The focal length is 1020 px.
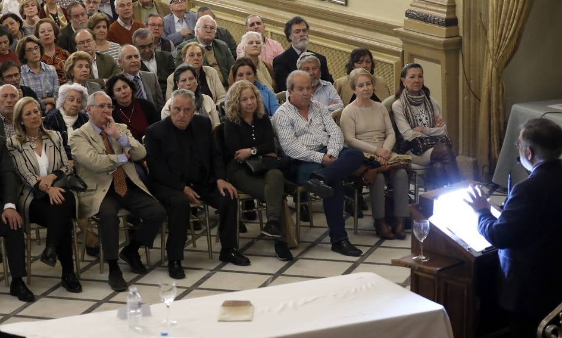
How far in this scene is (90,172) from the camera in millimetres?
6676

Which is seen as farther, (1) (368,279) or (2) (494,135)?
(2) (494,135)

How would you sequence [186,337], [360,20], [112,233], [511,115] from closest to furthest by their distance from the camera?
[186,337], [112,233], [511,115], [360,20]

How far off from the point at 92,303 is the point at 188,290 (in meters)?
0.62

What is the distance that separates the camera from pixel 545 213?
4.20 meters

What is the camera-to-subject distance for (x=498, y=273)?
447cm

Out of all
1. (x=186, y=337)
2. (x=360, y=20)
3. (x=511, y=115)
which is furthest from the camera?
(x=360, y=20)

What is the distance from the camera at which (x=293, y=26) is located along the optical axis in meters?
9.08

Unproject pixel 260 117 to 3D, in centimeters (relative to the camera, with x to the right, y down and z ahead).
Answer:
(-15, -36, 727)

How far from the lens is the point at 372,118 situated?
24.9ft

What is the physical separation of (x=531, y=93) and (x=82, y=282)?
14.1 ft

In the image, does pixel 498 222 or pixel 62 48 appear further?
pixel 62 48

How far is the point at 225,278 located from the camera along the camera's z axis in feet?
22.0

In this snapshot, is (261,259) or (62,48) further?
(62,48)

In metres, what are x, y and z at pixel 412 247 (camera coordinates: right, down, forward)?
(0.62, 0.37, 4.82)

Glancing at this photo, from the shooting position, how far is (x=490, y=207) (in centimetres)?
453

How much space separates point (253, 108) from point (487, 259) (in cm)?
298

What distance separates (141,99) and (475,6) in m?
2.98

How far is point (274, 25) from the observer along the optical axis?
37.2 ft

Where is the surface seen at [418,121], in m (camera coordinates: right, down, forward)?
(1.03, -0.35, 7.75)

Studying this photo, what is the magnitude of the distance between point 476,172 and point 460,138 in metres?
0.33

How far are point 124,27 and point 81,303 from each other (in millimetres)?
4470

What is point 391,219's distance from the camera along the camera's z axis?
754 cm
